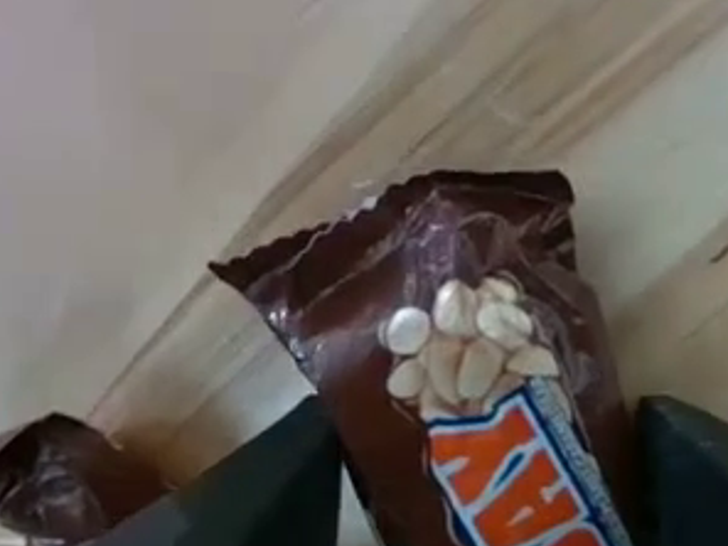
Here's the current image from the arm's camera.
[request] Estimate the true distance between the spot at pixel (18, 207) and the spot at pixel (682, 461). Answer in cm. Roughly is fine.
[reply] 9 cm
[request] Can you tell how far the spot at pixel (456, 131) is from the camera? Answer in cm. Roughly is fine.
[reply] 10 cm
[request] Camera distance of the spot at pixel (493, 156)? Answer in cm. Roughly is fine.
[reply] 10 cm
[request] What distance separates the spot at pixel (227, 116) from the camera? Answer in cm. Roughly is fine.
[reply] 10 cm
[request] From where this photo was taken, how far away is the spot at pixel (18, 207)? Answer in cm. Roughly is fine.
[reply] 12 cm
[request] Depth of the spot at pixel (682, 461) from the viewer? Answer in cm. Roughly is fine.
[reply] 9 cm
